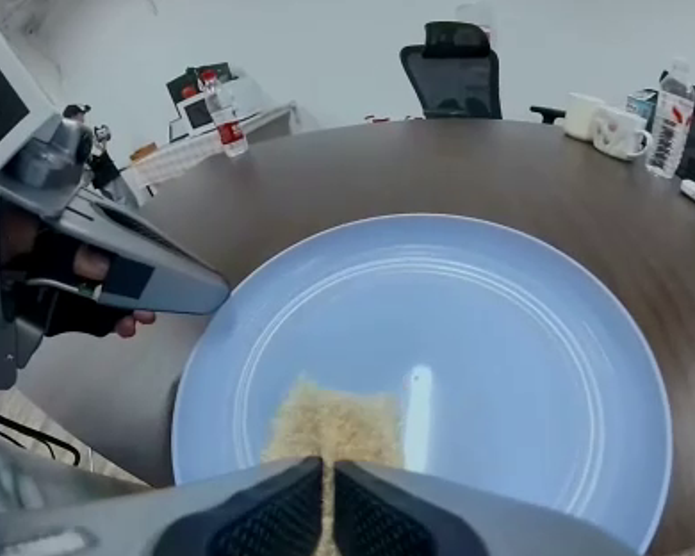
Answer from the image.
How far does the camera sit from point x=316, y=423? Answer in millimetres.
I'd estimate 119 millimetres.
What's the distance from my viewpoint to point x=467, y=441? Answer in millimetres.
It's about 116 millimetres away.
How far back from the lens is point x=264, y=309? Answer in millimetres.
185 millimetres or so.
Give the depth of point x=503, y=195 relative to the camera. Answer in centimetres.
Estimated at 31.0 centimetres.
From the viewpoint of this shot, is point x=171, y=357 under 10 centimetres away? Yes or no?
No.
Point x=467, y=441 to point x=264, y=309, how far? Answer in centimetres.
15.1 centimetres or so.
